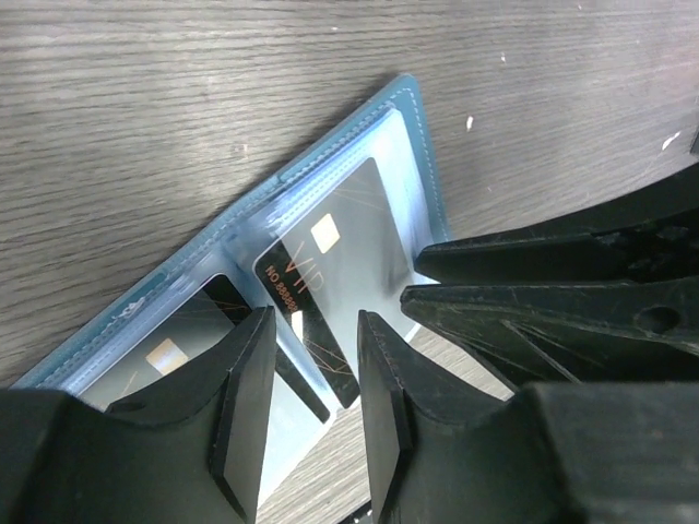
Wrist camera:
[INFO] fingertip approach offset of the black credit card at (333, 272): 1.9 cm
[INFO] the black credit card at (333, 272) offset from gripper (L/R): 0.7 cm right
